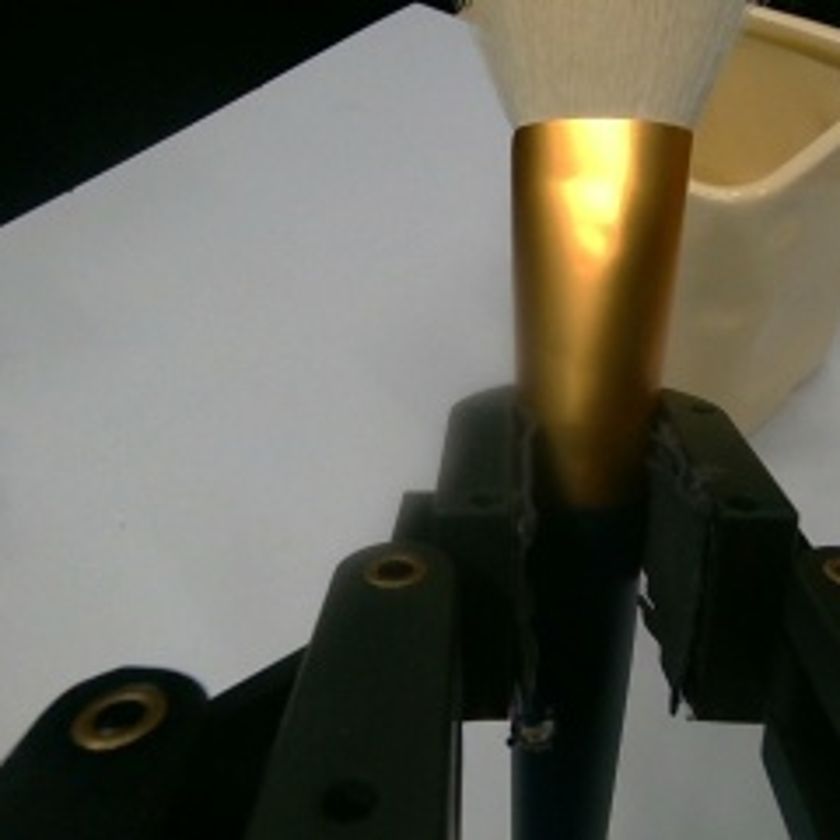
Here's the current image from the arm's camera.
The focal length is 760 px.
To grasp the gold ferrule, what opening width is needed? Measure in centimetres. Roughly is fine. -> 2 centimetres
What size is the gold ferrule along its longest edge? Measure in centimetres. Roughly is fine. -> 4 centimetres
Give me the direct distance from the gold ferrule at [596, 166] to the cream square ceramic cup at [757, 313]. Measure in centimetres. Roughly is fine. -> 13 centimetres
